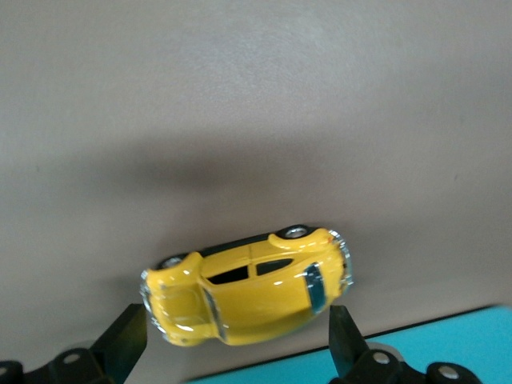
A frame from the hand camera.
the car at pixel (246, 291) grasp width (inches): 2
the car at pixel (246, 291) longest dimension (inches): 4
